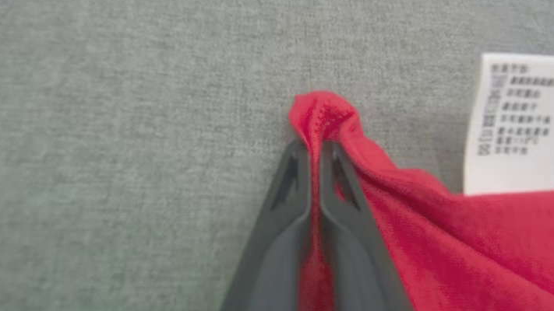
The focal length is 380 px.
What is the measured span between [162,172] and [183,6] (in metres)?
0.059

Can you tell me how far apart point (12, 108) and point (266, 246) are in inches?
3.20

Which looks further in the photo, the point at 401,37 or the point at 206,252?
the point at 401,37

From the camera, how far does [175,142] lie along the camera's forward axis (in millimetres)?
103

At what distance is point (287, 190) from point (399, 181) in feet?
0.102

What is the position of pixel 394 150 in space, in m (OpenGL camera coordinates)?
(0.033, 0.002, -0.105)

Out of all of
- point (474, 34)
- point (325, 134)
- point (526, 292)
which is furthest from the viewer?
point (474, 34)

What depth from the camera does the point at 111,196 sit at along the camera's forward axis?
0.317 feet

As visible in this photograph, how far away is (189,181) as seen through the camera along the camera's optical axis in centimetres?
9.9

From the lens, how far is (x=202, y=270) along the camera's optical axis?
0.296 feet

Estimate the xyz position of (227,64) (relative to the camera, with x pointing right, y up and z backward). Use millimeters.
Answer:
(-15, 28, -116)

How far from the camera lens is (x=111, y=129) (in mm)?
105

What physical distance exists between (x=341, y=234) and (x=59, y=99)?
0.084 m

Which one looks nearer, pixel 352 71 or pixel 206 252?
pixel 206 252

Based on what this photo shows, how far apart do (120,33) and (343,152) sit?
77 millimetres

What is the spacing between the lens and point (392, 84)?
115mm

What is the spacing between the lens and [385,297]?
0.061 meters

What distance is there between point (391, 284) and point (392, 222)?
1.36 inches

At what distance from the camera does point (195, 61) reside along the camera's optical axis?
0.116 m

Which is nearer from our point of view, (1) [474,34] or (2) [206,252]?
(2) [206,252]

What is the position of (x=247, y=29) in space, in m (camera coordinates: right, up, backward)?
(-0.010, 0.041, -0.123)

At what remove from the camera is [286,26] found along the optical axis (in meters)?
0.124

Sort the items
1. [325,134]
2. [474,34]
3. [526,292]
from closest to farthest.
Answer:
[526,292]
[325,134]
[474,34]
